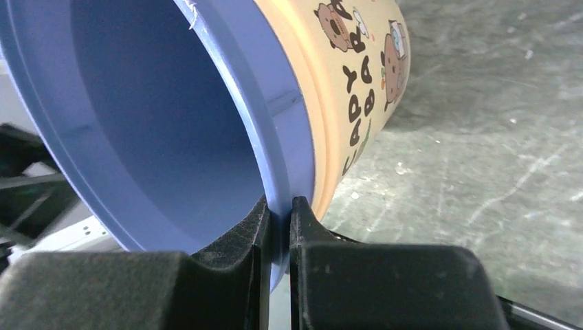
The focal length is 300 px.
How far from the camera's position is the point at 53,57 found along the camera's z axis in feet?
0.723

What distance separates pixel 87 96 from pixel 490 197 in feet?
1.396

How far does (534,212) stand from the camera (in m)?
0.326

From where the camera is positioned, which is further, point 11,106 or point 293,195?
point 11,106

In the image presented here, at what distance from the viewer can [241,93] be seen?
0.106 metres

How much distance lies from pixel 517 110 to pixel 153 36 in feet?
1.202

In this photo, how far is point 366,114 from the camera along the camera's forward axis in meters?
0.187

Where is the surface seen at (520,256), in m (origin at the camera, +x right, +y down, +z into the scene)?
(0.259, 0.107, 0.343)

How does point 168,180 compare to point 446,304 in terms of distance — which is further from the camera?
point 168,180

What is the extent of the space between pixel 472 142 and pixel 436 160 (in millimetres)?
45

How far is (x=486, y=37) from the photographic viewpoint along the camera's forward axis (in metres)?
0.321

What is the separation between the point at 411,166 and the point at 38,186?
0.408 metres

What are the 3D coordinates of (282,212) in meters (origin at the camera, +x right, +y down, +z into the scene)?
(-0.006, 0.021, 0.127)

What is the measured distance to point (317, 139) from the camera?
0.143m

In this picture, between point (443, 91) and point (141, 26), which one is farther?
point (443, 91)

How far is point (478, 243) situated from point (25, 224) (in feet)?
1.590

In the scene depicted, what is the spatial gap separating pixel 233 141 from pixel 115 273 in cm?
26.4

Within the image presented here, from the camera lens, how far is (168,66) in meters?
0.262

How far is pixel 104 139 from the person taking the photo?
259 mm

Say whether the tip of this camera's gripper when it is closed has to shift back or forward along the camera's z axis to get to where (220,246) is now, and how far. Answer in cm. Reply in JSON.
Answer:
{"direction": "back", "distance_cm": 6.7}

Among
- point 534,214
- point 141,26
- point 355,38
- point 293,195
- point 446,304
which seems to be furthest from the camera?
point 534,214

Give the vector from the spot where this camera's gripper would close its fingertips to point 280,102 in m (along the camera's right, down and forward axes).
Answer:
(-0.001, -0.043, -0.031)

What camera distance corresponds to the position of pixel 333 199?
47.5 centimetres

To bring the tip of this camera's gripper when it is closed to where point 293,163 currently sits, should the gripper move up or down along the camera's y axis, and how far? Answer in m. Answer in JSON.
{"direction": "up", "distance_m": 0.019}

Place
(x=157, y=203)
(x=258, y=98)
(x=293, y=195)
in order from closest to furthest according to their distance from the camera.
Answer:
(x=258, y=98) → (x=293, y=195) → (x=157, y=203)

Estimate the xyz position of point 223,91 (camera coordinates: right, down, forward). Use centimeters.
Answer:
(-6.9, -6.9, 28.3)

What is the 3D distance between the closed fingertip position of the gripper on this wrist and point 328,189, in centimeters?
2.6
